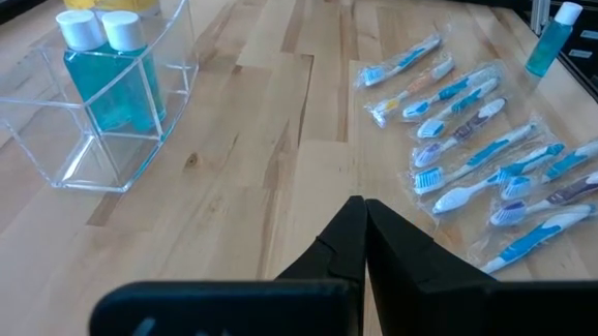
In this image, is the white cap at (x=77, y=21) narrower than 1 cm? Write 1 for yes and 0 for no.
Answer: 0
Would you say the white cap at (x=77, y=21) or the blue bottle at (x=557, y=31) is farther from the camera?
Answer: the blue bottle
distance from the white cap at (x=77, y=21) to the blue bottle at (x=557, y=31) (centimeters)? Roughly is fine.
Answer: 51 cm
